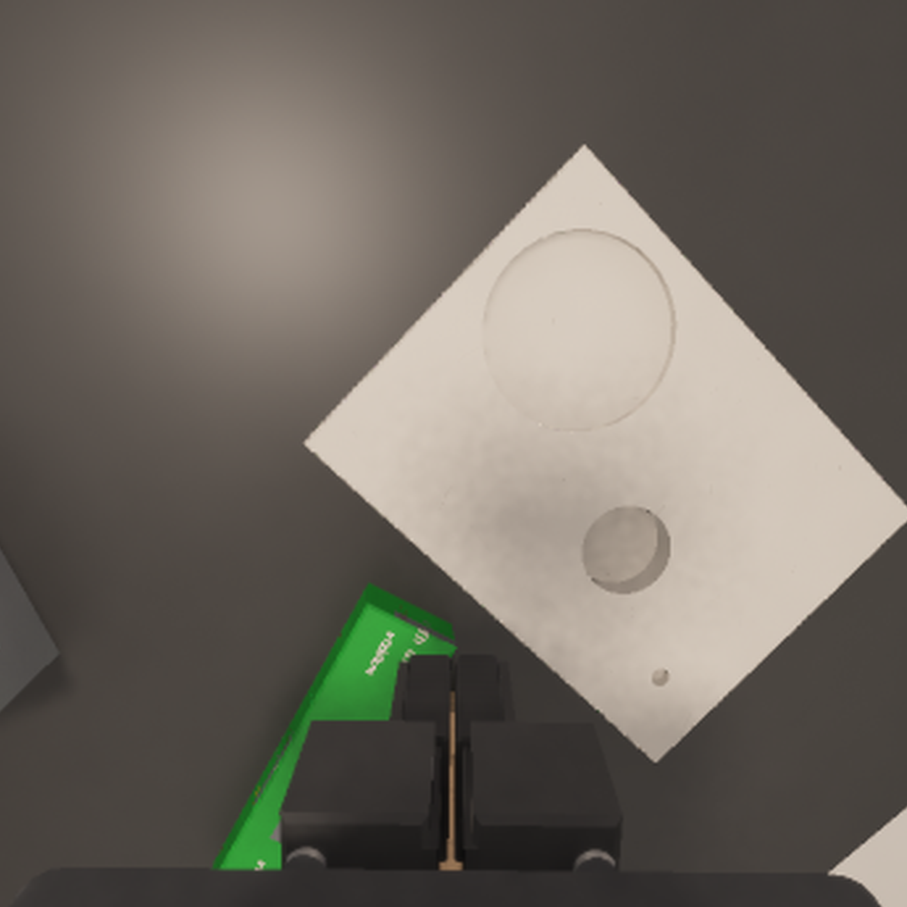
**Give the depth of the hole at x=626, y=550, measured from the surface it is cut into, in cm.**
1.0

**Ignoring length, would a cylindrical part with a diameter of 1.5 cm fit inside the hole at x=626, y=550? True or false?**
True.

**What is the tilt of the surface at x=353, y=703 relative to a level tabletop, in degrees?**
0

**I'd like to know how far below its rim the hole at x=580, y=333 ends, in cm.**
0.4

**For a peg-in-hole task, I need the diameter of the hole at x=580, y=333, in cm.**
4.6

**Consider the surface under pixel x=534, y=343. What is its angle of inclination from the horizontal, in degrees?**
0

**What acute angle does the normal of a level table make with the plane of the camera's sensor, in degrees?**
81

